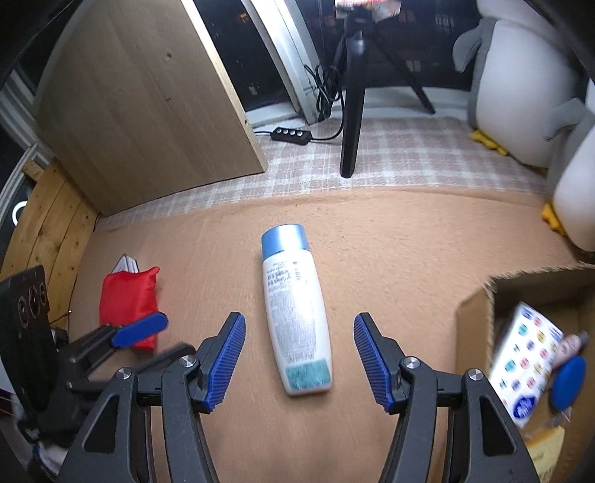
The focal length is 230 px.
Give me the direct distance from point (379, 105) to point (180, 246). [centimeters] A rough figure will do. 36 cm
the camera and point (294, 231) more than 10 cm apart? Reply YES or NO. YES
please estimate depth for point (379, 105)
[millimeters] 279 mm
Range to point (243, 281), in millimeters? 226 mm
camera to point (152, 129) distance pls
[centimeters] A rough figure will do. 25 cm
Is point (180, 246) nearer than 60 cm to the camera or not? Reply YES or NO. YES
